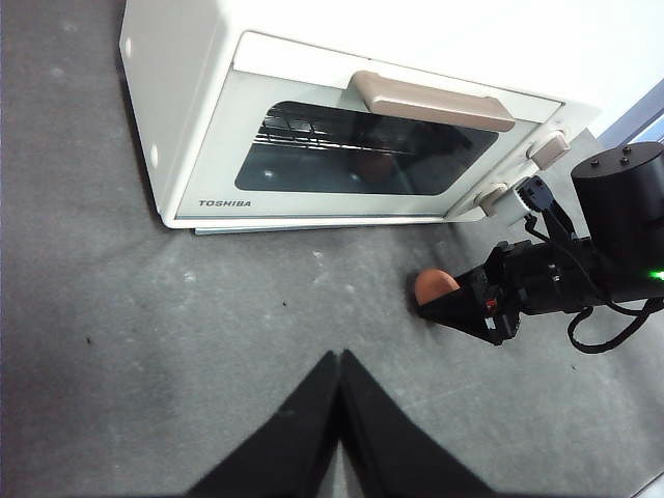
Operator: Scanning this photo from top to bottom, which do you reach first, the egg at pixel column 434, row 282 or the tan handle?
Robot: the tan handle
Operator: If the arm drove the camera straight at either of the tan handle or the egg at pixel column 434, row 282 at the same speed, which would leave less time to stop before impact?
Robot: the tan handle
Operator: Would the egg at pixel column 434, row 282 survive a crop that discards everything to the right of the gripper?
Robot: no
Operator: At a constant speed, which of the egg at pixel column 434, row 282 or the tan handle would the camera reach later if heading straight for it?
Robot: the egg
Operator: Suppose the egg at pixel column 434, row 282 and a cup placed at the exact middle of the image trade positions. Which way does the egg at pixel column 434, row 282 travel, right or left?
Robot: left
